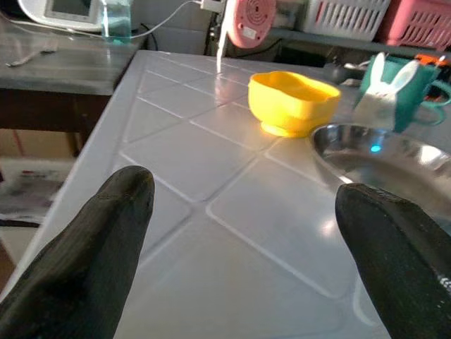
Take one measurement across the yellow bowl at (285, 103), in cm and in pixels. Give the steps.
True size ≈ 9.6 cm
Edge pixels: (249, 91), (329, 118)
Size in the image = √((329 - 249)² + (118 - 91)²) = 84 px
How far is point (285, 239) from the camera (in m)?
0.19
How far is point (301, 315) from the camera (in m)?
0.14
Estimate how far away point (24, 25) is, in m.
0.74
